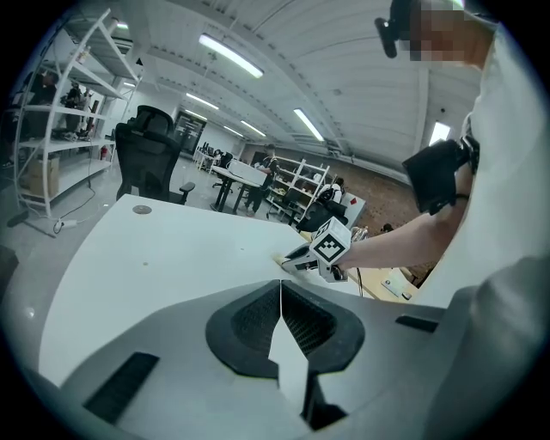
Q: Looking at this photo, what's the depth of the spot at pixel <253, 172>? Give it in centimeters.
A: The depth is 226.3 cm.
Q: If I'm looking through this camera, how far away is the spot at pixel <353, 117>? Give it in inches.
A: Around 80.6 in.
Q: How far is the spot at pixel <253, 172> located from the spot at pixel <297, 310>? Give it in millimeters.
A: That's roughly 2401 mm.
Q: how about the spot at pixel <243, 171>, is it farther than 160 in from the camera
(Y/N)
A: N.
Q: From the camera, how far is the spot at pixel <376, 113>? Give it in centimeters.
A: Looks like 157.7 cm.
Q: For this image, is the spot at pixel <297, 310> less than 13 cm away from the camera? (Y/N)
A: Y.
